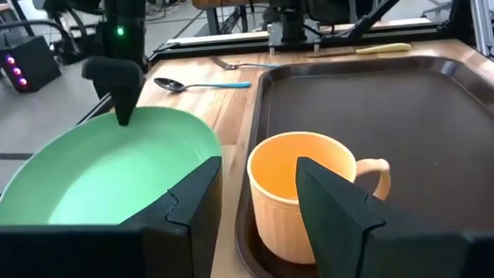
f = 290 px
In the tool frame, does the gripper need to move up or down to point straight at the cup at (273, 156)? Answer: down
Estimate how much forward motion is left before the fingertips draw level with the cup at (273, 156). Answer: ~14.0 cm
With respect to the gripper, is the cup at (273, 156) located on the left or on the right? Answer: right
